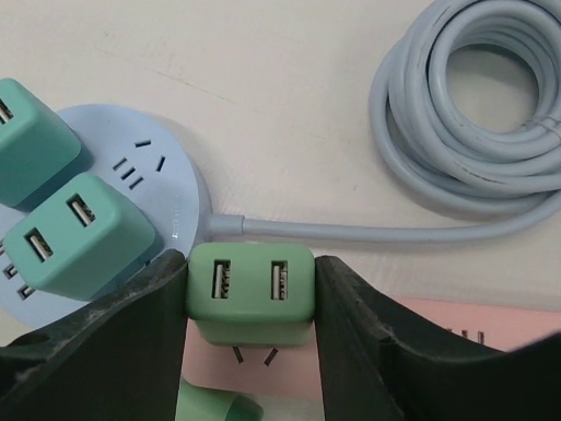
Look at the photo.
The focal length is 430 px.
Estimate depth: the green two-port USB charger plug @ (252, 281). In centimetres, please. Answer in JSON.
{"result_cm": 12.9}
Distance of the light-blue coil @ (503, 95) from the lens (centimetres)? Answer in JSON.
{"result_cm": 23.2}
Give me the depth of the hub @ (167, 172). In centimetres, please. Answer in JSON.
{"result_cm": 19.3}
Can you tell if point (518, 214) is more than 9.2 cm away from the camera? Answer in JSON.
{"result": true}
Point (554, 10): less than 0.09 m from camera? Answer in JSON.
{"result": false}
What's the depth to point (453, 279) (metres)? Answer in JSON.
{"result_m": 0.208}
